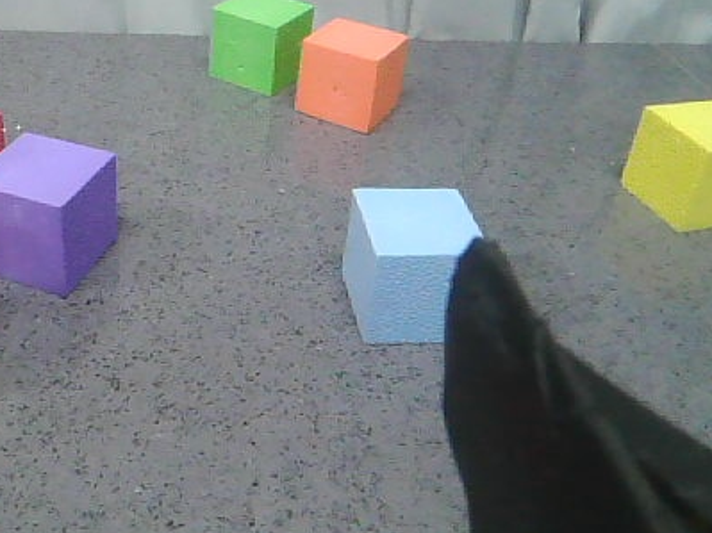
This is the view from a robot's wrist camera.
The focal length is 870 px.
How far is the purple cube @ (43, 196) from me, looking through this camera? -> 45.6 cm.
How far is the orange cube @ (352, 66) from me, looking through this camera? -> 63.1 cm.
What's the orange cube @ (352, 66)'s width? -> 7.7 cm.
